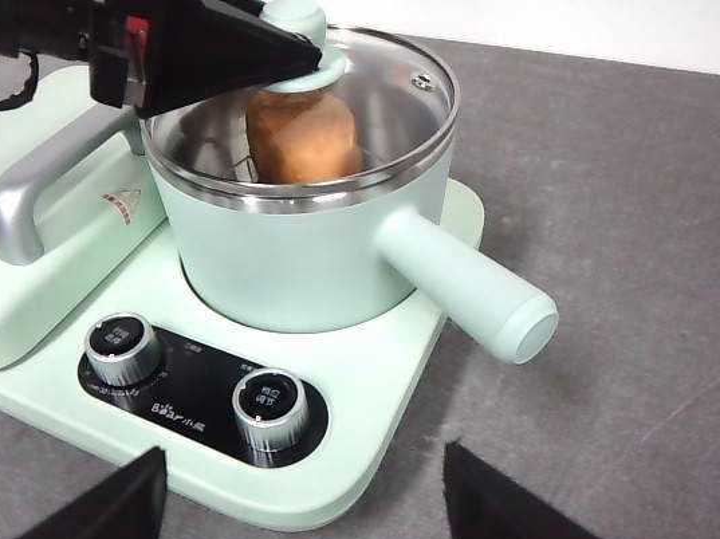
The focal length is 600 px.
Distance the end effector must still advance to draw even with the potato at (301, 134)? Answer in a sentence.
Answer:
Looking down the gripper's axis, the fingertips are behind the potato at (301, 134) by 20.7 centimetres.
